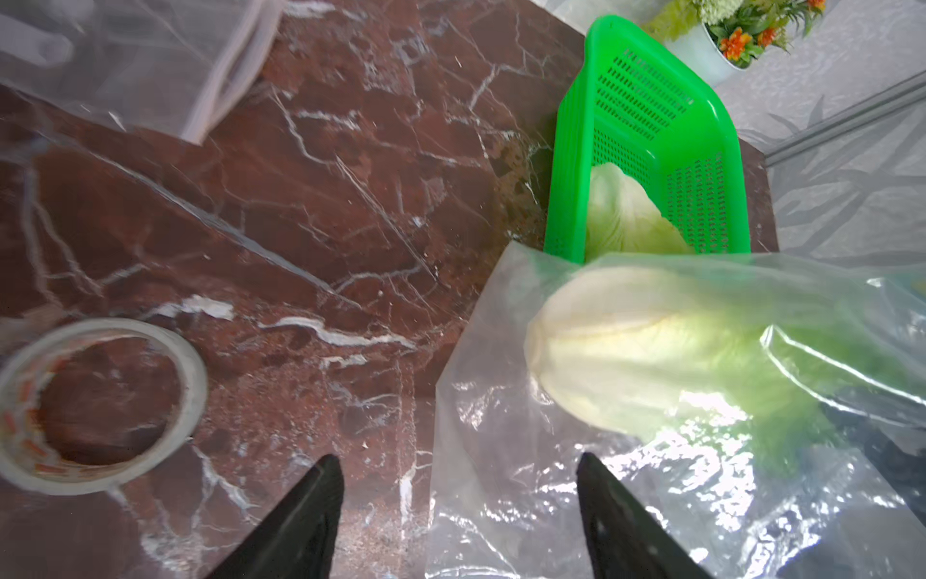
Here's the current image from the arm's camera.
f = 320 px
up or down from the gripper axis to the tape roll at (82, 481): down
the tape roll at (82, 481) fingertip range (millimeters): 238
